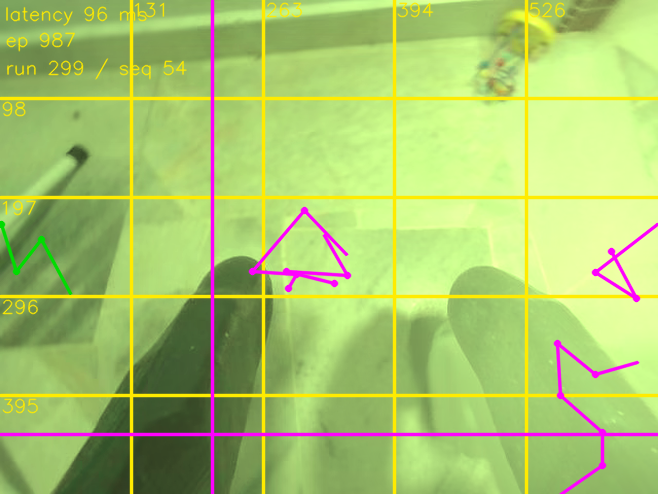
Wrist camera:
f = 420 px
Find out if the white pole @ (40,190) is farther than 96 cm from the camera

no

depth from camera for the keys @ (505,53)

68.8 cm

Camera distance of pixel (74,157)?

72.3 cm

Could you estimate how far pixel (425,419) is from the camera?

60.7 cm

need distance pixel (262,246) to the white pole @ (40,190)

37.4 cm

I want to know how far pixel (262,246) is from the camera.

68.3 cm

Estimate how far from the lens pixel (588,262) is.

63.2 cm

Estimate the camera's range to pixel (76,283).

70.6 cm

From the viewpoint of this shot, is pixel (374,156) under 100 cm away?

yes

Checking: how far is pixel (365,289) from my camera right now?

65.3 cm

